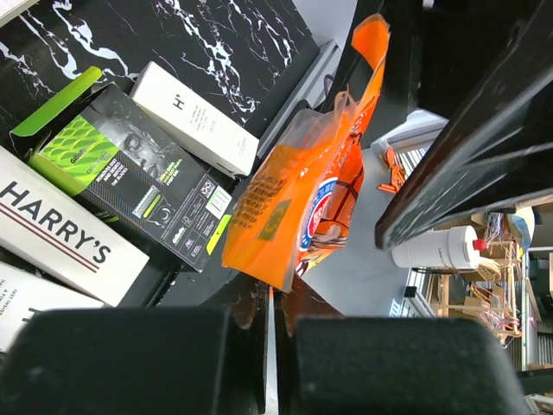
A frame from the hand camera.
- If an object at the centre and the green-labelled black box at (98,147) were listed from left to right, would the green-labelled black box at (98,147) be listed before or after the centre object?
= before
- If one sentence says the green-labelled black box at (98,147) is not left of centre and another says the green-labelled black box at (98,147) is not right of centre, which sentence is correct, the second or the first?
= the second
